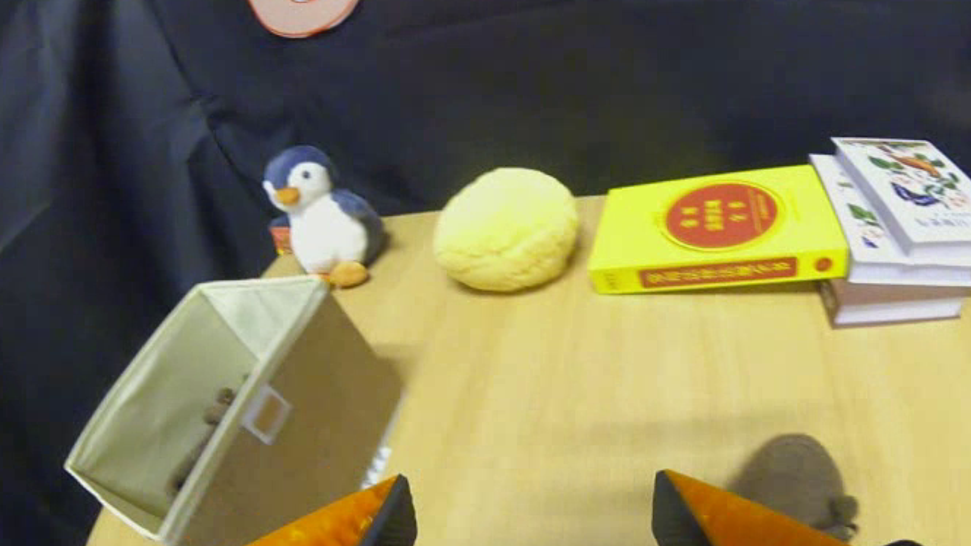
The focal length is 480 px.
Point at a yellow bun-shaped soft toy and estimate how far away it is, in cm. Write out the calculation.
Location: (507, 228)
Endpoints: (435, 229), (577, 229)
Apparent size = 577 - 435 = 142 px
True size ≈ 16.1 cm
Distance from the camera = focal length · true size / apparent size = 480 · 16.1 / 142 = 54.4 cm
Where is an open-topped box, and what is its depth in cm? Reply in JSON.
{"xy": [319, 421], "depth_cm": 34.6}
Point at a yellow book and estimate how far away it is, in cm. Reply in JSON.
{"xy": [741, 228], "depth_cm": 47.4}
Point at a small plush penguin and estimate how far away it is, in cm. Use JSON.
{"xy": [338, 235], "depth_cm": 63.7}
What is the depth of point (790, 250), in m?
0.421
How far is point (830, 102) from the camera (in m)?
0.532
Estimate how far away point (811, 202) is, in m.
0.468
